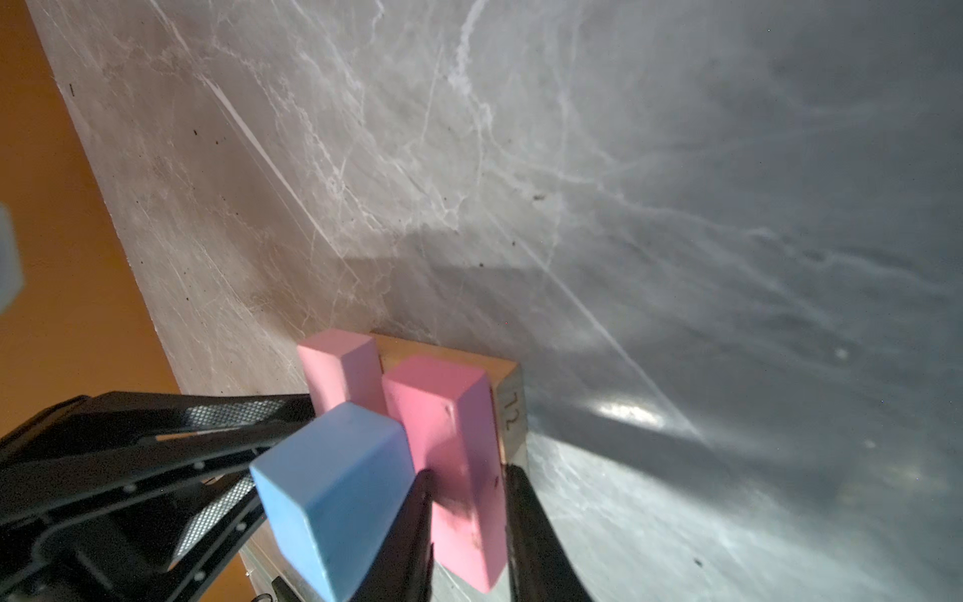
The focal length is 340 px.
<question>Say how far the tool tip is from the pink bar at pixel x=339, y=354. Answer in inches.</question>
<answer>2.2</answer>
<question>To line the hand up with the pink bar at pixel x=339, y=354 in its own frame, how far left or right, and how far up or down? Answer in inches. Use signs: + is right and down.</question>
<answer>-1.6, -0.8</answer>
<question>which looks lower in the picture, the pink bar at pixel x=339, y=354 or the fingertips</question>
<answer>the fingertips</answer>
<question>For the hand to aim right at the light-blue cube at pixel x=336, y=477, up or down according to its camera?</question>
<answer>up</answer>
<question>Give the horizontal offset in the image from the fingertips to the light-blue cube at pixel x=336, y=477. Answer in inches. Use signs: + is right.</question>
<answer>-1.2</answer>
